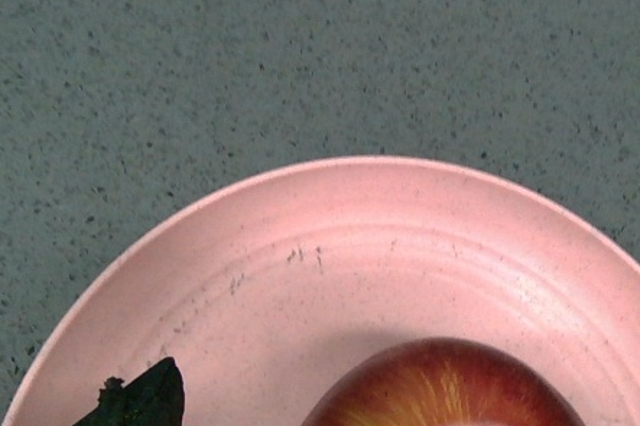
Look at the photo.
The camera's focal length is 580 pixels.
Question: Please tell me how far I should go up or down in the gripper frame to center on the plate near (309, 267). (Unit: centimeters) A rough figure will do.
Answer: Down by 3 cm

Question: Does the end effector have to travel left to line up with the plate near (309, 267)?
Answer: Yes

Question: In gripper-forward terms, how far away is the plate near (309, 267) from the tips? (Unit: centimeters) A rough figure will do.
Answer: 9 cm

